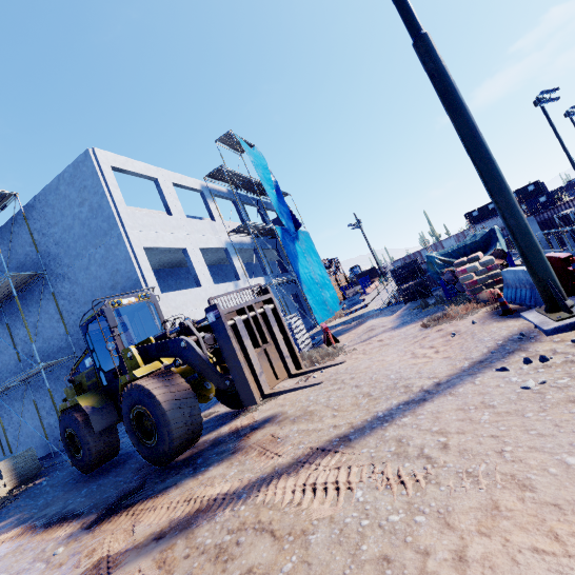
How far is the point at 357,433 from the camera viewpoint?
509cm

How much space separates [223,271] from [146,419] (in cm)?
2025

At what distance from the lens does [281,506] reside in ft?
13.0

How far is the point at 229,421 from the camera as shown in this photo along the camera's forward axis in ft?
29.2

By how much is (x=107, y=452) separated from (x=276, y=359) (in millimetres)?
5978

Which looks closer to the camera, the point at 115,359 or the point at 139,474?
the point at 139,474

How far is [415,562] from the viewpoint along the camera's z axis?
8.36ft

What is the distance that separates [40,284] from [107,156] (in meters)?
7.12

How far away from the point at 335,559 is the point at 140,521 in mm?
3773

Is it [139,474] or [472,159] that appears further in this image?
[139,474]

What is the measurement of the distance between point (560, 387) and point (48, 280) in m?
17.8

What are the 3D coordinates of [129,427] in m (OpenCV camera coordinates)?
(-3.62, 3.17, 7.64)

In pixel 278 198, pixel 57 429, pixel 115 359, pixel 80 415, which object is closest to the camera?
pixel 80 415

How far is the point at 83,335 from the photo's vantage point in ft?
33.3

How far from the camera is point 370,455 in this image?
432 centimetres

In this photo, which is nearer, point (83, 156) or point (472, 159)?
point (472, 159)

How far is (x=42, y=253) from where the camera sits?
15773 millimetres

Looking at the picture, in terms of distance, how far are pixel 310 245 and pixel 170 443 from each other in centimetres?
2479

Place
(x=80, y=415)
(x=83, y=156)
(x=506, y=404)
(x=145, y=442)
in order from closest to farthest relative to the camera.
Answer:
(x=506, y=404), (x=145, y=442), (x=80, y=415), (x=83, y=156)

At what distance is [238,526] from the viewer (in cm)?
395

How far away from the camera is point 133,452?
33.4 feet

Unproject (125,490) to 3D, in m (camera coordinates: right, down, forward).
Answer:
(-3.33, 4.15, 6.92)

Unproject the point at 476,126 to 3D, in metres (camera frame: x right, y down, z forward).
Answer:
(3.41, -2.92, 6.14)
